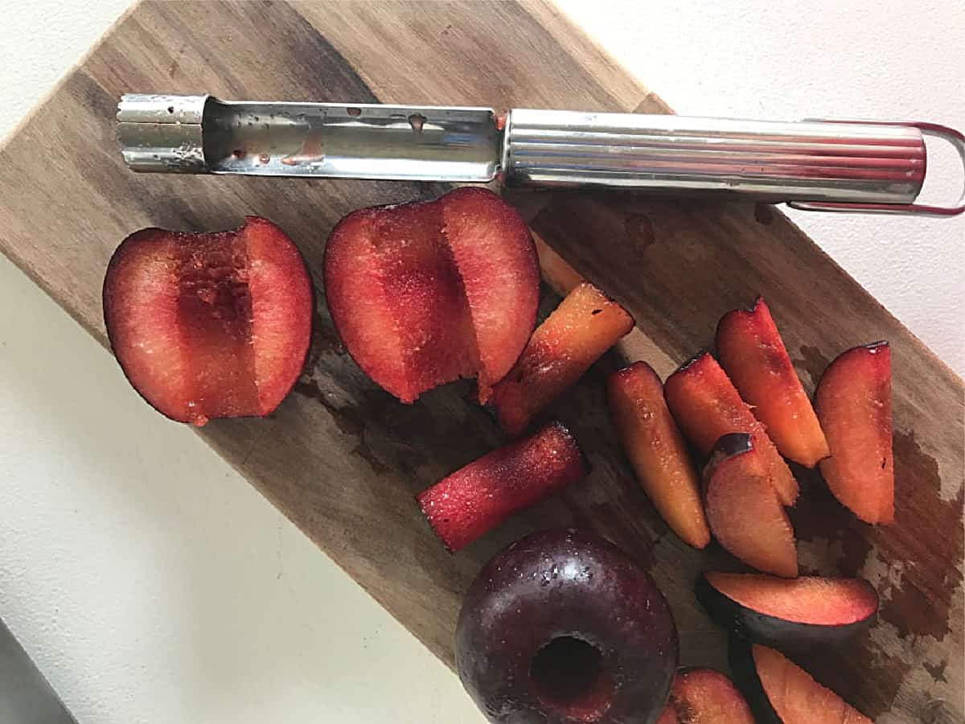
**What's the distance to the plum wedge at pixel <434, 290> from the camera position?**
14.6 inches

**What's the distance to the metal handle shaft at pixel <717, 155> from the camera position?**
14.6 inches

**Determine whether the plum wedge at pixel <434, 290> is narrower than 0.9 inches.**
no

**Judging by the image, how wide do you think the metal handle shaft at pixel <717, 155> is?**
0.7 inches

